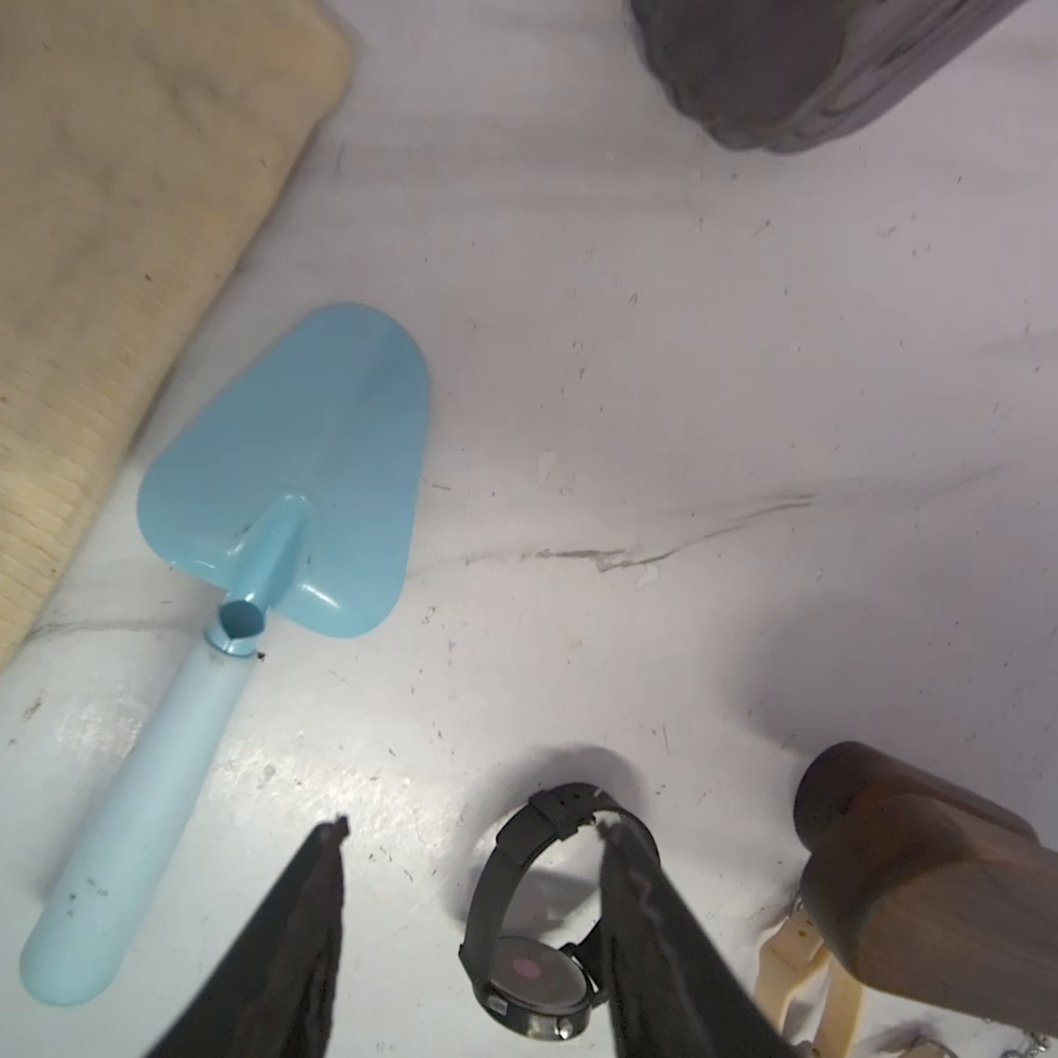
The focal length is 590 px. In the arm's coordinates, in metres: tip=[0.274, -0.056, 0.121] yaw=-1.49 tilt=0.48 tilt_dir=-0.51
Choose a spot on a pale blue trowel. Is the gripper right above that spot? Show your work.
Pale blue trowel: pixel (279, 494)
Spot straight below the gripper: (393, 662)
Error right in the image ≈ -0.032 m
Error up in the image ≈ 0.053 m
Image right, in the arm's axes = (cos(yaw), sin(yaw)) = (cos(-1.49), sin(-1.49)) = (0.081, -0.997)
Image up, in the arm's axes = (-sin(yaw), cos(yaw)) = (0.997, 0.081)
Move = error right × image right + error up × image up = -0.032 × (0.081, -0.997) + 0.053 × (0.997, 0.081) = (0.050, 0.036) m
Goal = tip + move = (0.274, -0.056) + (0.050, 0.036) = (0.324, -0.020) m
Length of the move = √(0.050² + 0.036²) = 0.062 m
Lined up (within 0.02 m)? 0.062 ≥ 0.02, so no
